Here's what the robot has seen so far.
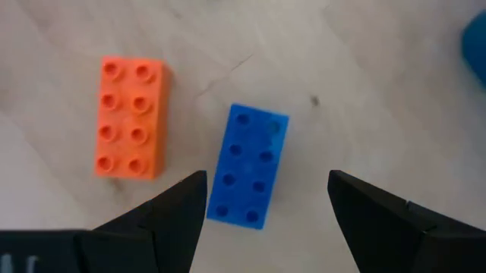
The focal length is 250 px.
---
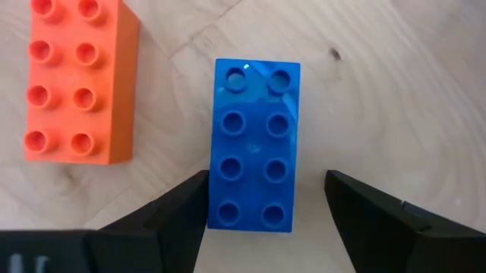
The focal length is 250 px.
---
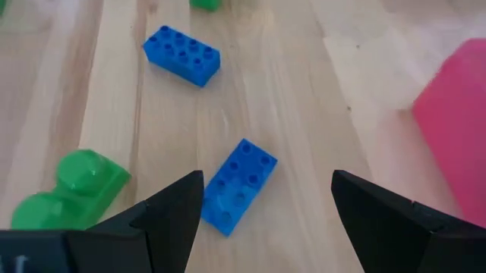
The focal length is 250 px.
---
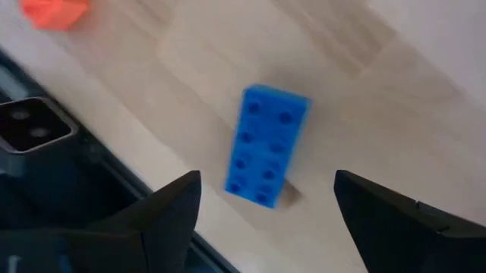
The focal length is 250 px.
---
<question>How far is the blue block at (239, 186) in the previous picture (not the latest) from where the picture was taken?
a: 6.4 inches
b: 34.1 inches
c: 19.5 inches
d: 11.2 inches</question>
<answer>a</answer>
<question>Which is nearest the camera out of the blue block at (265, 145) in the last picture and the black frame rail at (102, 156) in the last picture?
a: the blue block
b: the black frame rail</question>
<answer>a</answer>
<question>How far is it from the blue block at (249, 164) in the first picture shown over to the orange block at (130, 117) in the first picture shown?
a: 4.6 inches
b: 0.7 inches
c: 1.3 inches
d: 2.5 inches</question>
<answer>d</answer>
